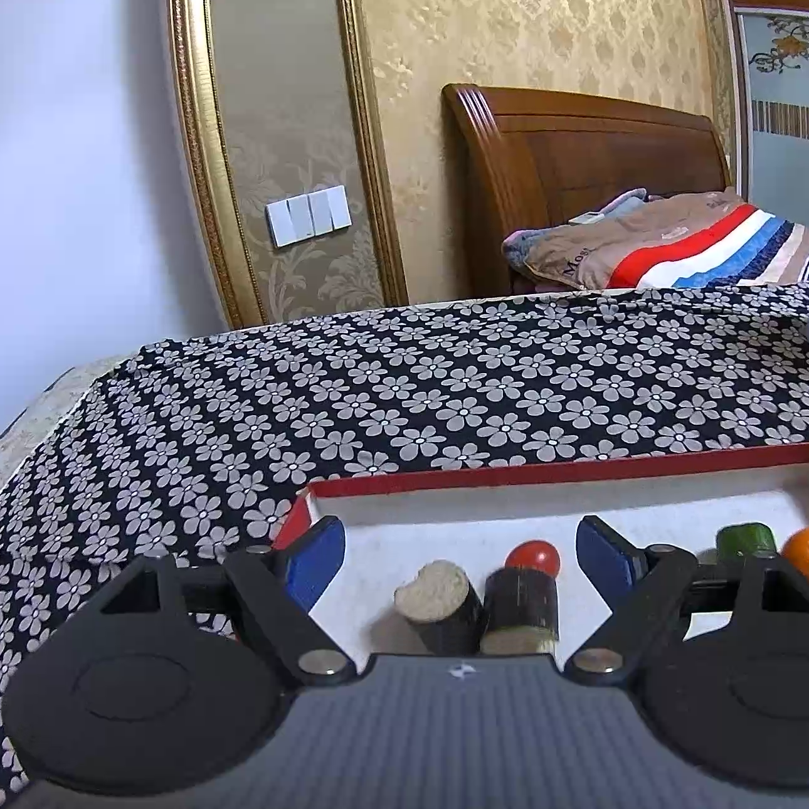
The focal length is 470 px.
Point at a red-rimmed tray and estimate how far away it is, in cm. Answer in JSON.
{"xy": [567, 474], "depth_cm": 24.8}
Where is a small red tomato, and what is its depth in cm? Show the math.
Pixel: (532, 557)
Opposite edges: (512, 550), (560, 562)
Apparent size = √((560 - 512)² + (562 - 550)²) = 49 px
True size ≈ 2.4 cm
Depth = focal length × true size / apparent size = 470 × 2.4 / 49 = 23.0 cm
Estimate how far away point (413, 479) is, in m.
0.252
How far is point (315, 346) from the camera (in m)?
0.504
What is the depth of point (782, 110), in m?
2.201
